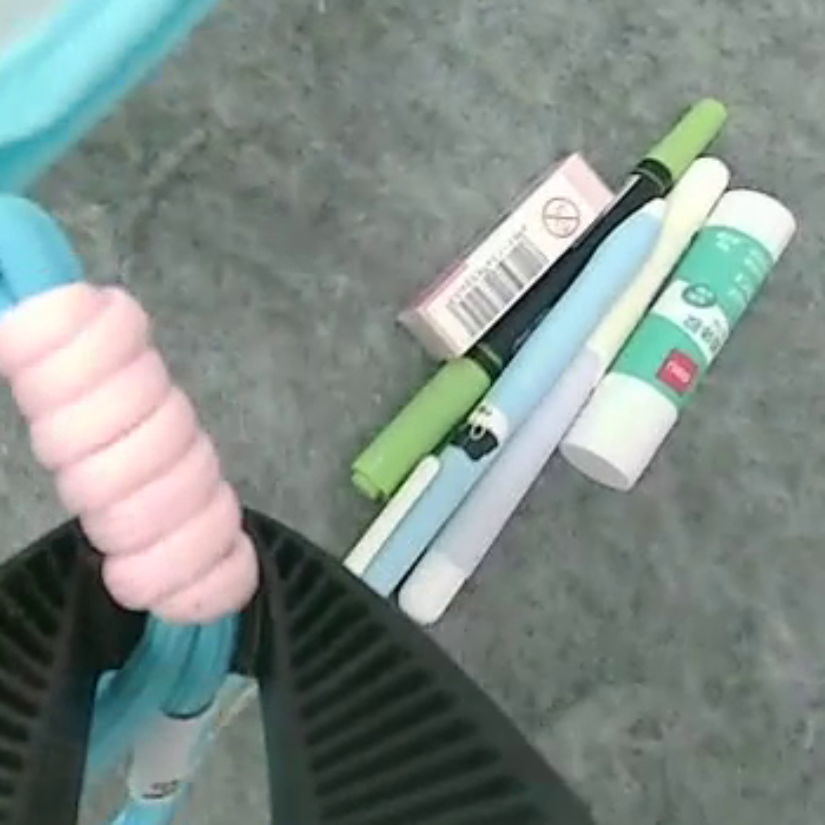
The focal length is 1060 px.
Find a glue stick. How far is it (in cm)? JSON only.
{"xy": [628, 416], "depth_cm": 25.8}
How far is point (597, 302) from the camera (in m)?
0.268
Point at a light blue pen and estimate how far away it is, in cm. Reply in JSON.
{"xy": [533, 368], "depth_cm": 25.9}
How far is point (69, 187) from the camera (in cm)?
25.8
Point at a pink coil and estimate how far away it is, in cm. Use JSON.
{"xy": [126, 449], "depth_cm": 10.8}
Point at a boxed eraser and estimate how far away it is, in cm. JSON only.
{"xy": [470, 295], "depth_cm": 25.7}
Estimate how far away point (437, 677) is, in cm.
10.0
